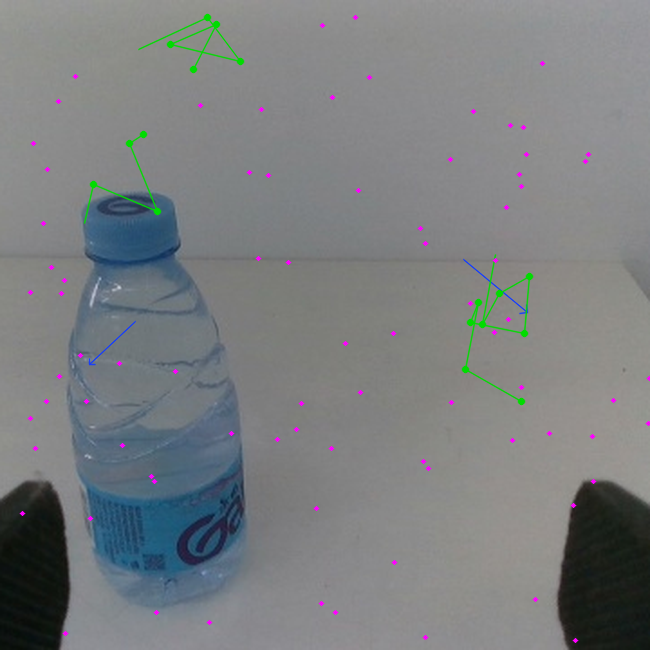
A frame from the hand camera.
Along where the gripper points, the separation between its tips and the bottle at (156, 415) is sixteen centimetres.
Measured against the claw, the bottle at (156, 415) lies left.
